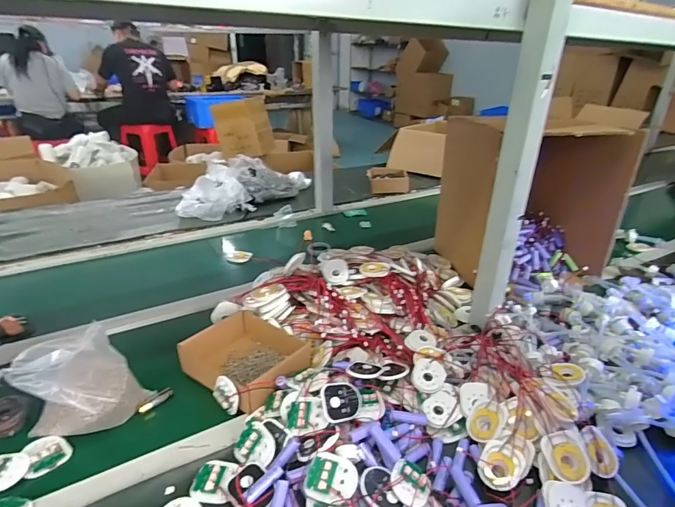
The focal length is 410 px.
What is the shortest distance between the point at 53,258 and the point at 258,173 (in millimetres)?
619

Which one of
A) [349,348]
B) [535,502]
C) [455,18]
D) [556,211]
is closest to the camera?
[535,502]

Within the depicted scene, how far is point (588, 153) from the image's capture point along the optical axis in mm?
893

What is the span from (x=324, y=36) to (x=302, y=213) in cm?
45.3

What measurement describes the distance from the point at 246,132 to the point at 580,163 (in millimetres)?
1650

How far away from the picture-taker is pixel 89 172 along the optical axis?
2173 mm

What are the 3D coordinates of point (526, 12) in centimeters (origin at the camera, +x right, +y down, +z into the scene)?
(25.6, -32.2, 55.2)

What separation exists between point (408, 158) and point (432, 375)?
1.071 meters

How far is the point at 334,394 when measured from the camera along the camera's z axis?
0.533m

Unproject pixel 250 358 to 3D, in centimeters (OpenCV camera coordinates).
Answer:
(-14.3, 17.6, 69.3)

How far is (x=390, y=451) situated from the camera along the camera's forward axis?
1.615 feet

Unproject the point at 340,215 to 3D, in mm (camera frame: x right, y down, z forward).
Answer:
(14, -113, 1249)

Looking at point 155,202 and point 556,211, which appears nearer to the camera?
point 556,211

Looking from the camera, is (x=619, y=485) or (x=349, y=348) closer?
(x=619, y=485)

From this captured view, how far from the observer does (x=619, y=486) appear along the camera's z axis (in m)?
0.453

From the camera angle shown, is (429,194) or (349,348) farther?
(429,194)

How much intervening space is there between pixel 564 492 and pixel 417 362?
0.814 ft

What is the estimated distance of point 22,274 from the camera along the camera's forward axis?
3.082ft

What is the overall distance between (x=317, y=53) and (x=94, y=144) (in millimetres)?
1804

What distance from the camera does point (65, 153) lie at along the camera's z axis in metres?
2.330

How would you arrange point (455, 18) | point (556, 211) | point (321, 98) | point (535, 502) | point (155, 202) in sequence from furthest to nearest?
point (155, 202) > point (321, 98) > point (556, 211) > point (455, 18) > point (535, 502)

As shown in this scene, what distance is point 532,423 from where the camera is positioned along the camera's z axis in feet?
1.655

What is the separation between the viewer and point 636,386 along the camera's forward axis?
52.5cm
